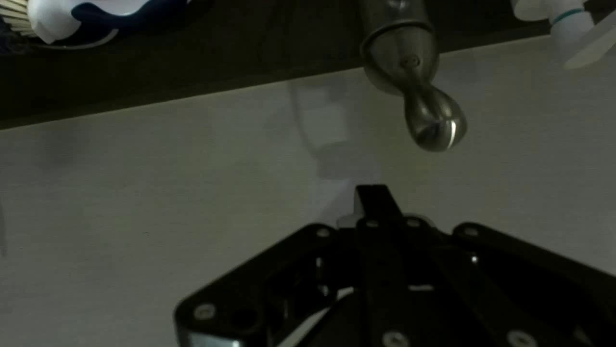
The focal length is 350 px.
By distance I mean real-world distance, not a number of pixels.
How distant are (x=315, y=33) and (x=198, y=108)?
14.0cm

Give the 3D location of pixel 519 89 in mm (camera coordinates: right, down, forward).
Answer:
(196, -79, 331)

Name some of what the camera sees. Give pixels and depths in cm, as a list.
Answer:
- plain grey wall (145, 193): 37.0 cm

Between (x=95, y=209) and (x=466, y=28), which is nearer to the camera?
(x=466, y=28)

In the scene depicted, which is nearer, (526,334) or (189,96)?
(526,334)

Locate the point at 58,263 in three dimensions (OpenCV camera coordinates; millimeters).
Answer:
(-266, 95, 374)

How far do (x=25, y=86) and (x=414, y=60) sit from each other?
0.400 meters

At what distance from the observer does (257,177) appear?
358 millimetres

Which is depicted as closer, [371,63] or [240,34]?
[371,63]

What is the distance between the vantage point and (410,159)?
341mm

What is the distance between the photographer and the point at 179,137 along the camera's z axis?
1.205 feet

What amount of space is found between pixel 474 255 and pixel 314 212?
0.796 feet

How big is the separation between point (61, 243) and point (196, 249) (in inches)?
5.83

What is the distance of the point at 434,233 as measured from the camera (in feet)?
0.402

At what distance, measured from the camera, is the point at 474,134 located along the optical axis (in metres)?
0.335

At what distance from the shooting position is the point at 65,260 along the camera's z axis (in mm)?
374

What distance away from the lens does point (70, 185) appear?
1.242 ft

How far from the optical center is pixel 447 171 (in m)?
0.337
